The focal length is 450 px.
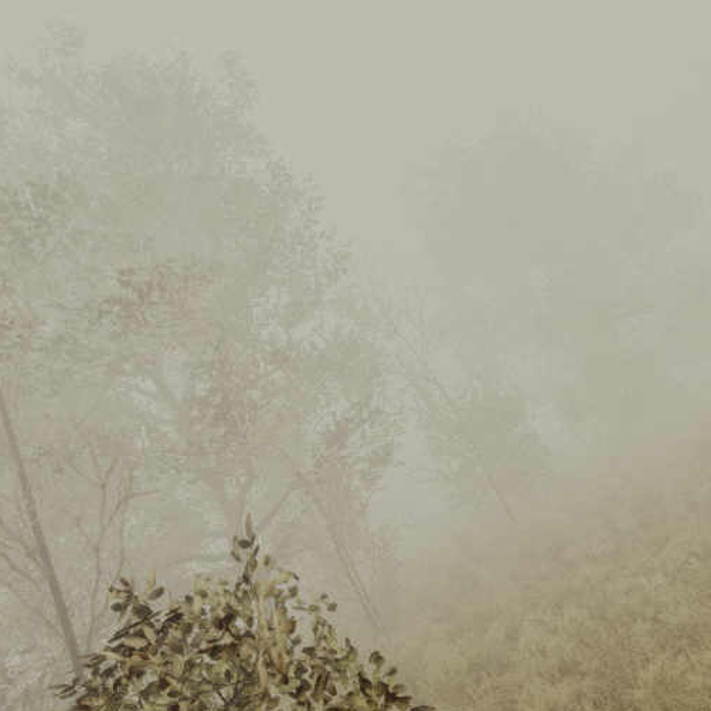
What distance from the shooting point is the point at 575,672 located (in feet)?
18.3

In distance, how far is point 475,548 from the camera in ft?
42.9

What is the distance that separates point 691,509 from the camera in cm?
920

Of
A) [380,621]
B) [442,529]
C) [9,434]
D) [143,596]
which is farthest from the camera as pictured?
[442,529]

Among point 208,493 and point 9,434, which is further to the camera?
point 208,493

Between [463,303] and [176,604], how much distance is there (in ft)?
86.8

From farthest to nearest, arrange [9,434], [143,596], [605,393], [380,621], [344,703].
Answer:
[605,393] → [380,621] → [9,434] → [143,596] → [344,703]

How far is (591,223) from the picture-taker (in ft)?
84.1

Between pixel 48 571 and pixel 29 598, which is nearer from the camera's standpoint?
pixel 48 571

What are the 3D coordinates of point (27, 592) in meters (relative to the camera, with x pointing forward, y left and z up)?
(11.19, 8.34, -6.06)

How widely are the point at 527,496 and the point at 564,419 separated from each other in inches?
214

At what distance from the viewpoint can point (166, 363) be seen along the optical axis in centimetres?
2229

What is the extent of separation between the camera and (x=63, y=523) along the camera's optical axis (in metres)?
13.1

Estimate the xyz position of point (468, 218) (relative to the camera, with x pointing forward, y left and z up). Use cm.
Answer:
(2679, -653, 778)

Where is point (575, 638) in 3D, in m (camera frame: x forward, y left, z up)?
(6.04, -3.09, -3.97)

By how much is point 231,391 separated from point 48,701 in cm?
746

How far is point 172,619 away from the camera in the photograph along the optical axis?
3005 mm

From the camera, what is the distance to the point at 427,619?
406 inches

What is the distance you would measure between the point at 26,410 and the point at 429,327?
20227mm

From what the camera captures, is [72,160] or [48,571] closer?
[48,571]

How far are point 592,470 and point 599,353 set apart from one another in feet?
24.0

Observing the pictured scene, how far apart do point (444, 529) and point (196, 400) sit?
53.8 ft

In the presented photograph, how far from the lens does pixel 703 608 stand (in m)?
4.74
